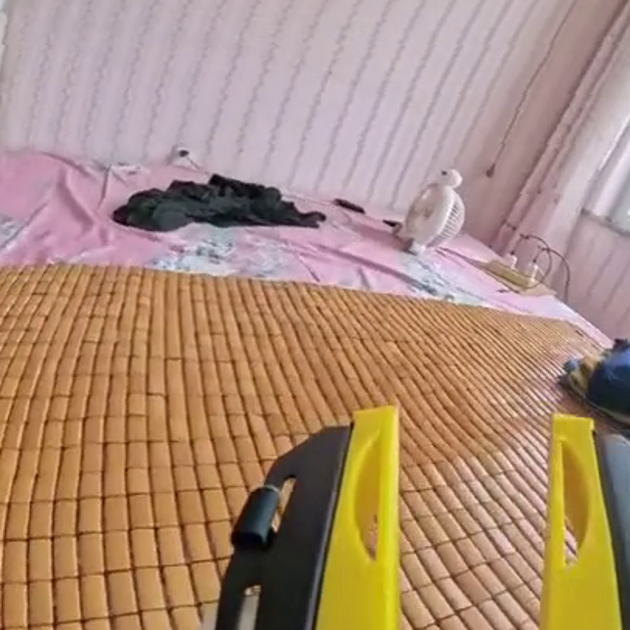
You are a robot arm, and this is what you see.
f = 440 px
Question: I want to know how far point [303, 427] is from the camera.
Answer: ~2.1 ft

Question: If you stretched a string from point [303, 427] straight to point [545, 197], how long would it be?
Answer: ~7.8 ft

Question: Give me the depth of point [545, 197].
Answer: ~7.8 ft

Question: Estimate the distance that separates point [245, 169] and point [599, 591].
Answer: ~7.8 ft

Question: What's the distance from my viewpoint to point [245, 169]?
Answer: ~7.4 ft

